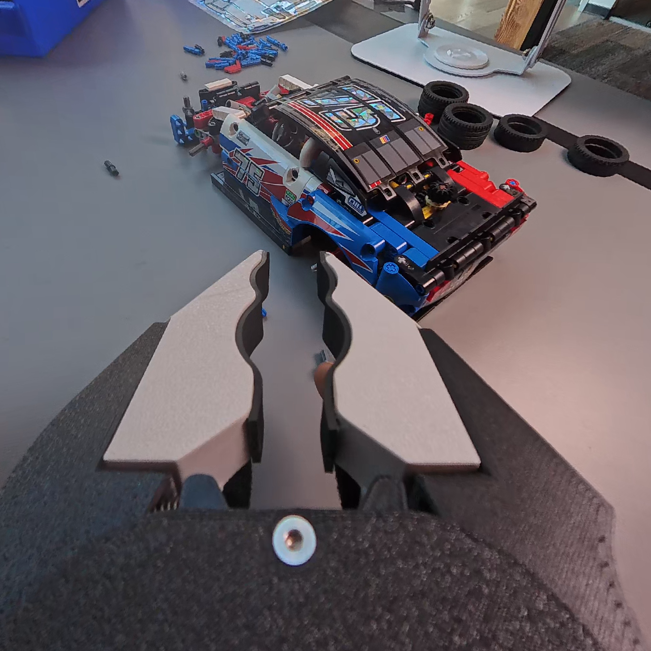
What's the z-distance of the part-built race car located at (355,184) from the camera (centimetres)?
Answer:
~18.7 cm
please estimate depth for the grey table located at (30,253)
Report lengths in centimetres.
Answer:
~21.0 cm
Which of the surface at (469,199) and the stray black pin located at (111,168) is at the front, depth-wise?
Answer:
The surface at (469,199)
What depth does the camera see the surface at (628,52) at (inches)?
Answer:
~92.2 in
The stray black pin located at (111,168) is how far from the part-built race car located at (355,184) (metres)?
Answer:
~0.199 m
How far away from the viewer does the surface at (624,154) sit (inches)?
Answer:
~12.4 in
